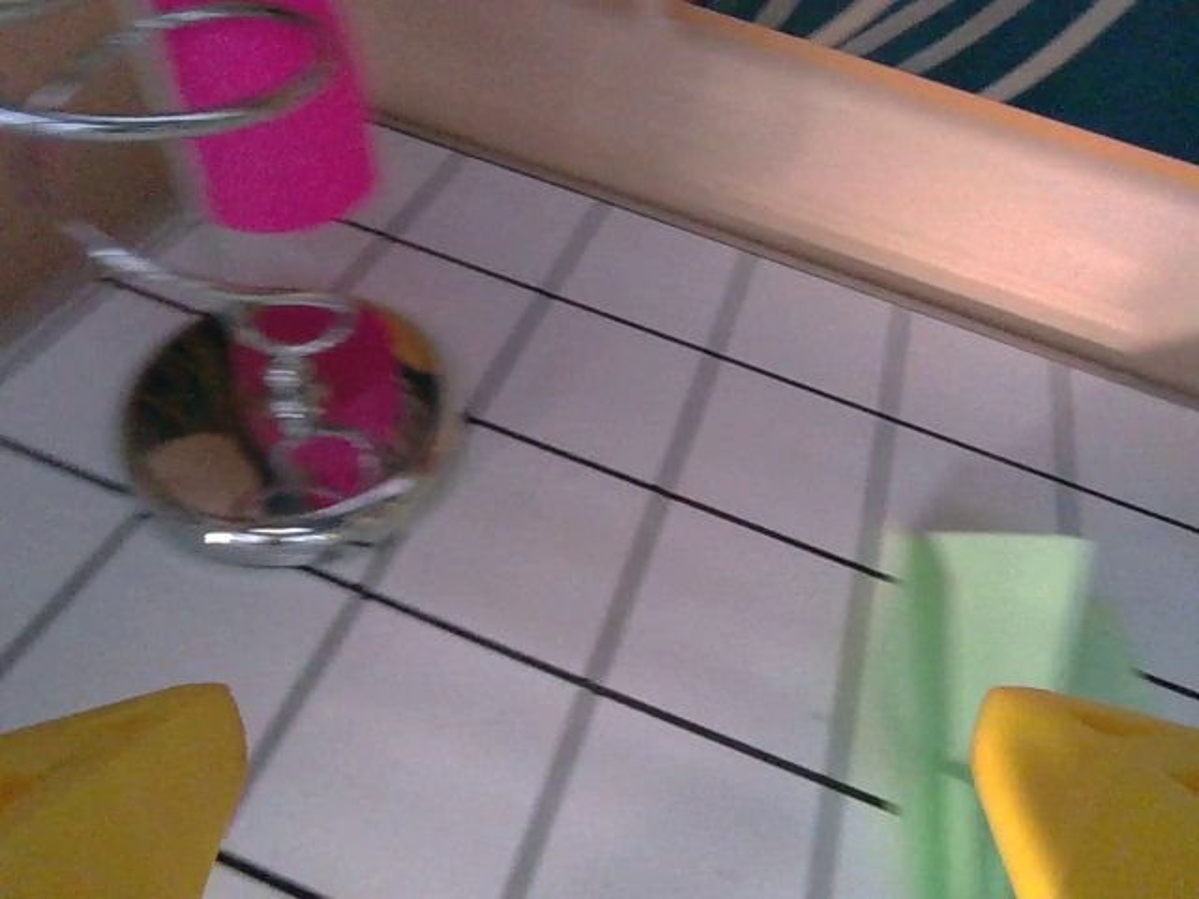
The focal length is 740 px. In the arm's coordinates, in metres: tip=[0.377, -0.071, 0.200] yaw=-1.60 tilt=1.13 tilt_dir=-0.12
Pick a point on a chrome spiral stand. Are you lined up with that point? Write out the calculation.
Chrome spiral stand: at (235, 495)
Spot straight below the gripper: below the image
Offset right in the image: about -0.119 m
Offset up in the image: about 0.139 m
Image right, in the arm's axes = (cos(yaw), sin(yaw)) = (cos(-1.60), sin(-1.60)) = (-0.029, -1.000)
Image up, in the arm's axes = (-sin(yaw), cos(yaw)) = (1.000, -0.029)
Move = offset right * image right + offset up * image up = -0.119 * (-0.029, -1.000) + 0.139 * (1.000, -0.029) = (0.142, 0.115) m
Goal = tip + move = (0.377, -0.071) + (0.142, 0.115) = (0.519, 0.044) m
Length of the move = sqrt(0.142^2 + 0.115^2) = 0.183 m
Lined up (within 0.02 m)? 0.183 >= 0.02, so no
